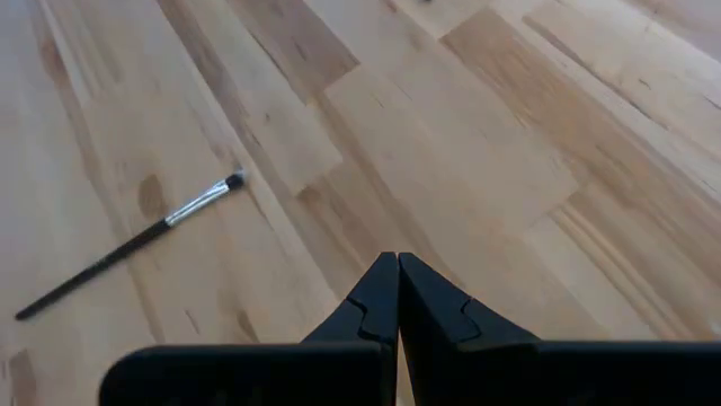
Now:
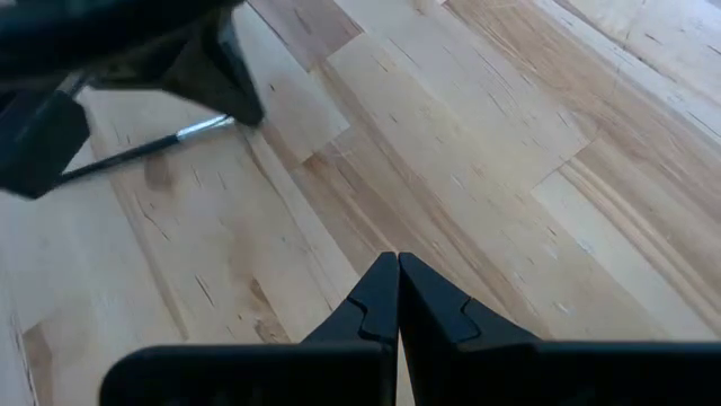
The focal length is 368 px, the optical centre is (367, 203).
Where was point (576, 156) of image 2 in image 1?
[567, 200]
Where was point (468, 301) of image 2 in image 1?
on the gripper
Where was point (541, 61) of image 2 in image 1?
[535, 102]
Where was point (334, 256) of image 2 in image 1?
[322, 293]
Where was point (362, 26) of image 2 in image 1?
[358, 58]
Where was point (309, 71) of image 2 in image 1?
[305, 103]
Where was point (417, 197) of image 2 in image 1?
[407, 236]
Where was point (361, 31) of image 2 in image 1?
[357, 62]
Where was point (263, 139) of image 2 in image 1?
[257, 171]
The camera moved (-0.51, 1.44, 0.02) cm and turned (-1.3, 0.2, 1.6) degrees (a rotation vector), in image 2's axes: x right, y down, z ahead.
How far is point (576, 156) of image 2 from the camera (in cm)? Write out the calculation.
Same point in image 1: (567, 200)
Lens distortion: small
Corrected for the turn = (567, 200) rotated by (1.3, -0.2, -1.6) degrees = (565, 186)
Disparity in y = 186 − 156 = 30 px
Pixels from centre = 186 − 203 = -17 px
Depth = (focal length × move down − pixels from centre × move ahead) / disparity = (368 × 1.44 − (-17) × 0.02) / 30 = (529.92 − (-0.34)) / 30 = 530.26 / 30 = 17.7 cm
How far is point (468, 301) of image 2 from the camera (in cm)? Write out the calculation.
Same point in image 1: it moves with the camera, so can't triangulate
Estimated depth ≈ 7.3 cm
